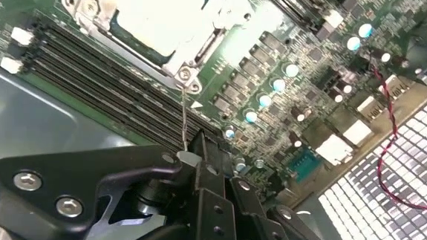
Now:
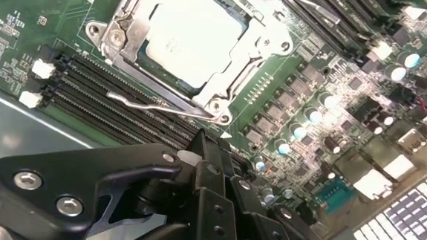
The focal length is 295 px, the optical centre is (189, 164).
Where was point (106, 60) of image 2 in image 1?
[81, 29]
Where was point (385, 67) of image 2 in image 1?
[342, 38]
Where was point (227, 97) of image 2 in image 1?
[195, 66]
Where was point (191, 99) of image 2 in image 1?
[161, 67]
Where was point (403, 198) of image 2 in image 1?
[362, 161]
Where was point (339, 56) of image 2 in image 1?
[298, 26]
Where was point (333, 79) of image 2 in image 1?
[294, 49]
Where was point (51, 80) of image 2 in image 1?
[30, 47]
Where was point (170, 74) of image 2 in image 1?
[141, 44]
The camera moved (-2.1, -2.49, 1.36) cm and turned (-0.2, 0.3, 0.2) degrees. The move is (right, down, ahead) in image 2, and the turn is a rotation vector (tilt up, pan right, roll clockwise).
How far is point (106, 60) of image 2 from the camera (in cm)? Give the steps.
In image 1: (81, 29)
Lens distortion: small
Without the rotation = (81, 29) rotated by (0.2, -0.3, -0.2) degrees = (79, 28)
Disparity in y = 28 - 60 = -32 px
Pixels from centre = 28 - 164 = -136 px
Depth = (focal length · move down - pixels from centre · move ahead) / disparity = (295 · (-2.49) - (-136) · 1.36) / (-32) = (-734.55 - (-184.96)) / (-32) = -549.59 / (-32) = 17.2 cm
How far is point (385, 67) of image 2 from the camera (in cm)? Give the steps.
In image 1: (342, 38)
Lens distortion: small
Without the rotation = (342, 38) rotated by (0.2, -0.3, -0.2) degrees = (340, 37)
Disparity in x = 340 - 385 = -45 px
Pixels from centre = 340 - 189 = 151 px
Depth = (focal length · move right - pixels from centre · move ahead) / disparity = (295 · (-2.1) - 151 · 1.36) / (-45) = (-619.5 - 205.36) / (-45) = -824.86 / (-45) = 18.3 cm
